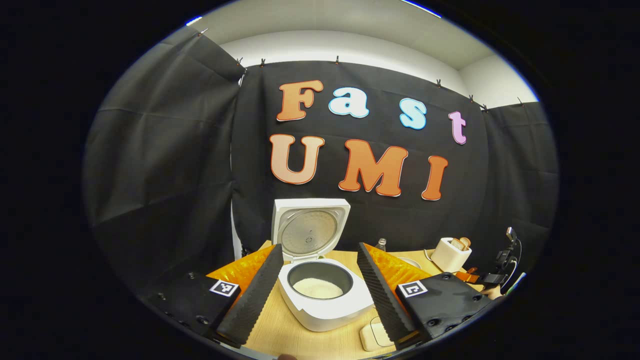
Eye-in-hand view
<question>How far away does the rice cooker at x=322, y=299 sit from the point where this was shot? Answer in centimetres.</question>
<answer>29.5cm</answer>
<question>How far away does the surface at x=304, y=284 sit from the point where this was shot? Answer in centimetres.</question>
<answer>44.2cm</answer>
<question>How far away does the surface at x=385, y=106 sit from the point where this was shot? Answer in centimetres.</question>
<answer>77.6cm</answer>
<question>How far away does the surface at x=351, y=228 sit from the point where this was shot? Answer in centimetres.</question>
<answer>88.0cm</answer>
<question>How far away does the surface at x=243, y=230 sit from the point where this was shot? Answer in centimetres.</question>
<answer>99.9cm</answer>
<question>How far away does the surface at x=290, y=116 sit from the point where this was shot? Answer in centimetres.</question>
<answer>84.9cm</answer>
